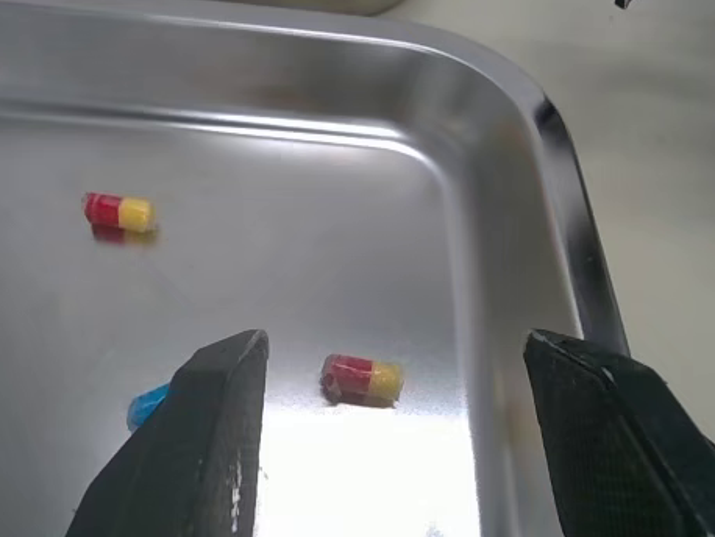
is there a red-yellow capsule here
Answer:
Yep.
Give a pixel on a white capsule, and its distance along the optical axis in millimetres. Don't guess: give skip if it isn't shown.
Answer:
skip
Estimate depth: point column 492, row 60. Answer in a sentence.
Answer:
From where the picture was taken, point column 492, row 60 is about 180 millimetres away.
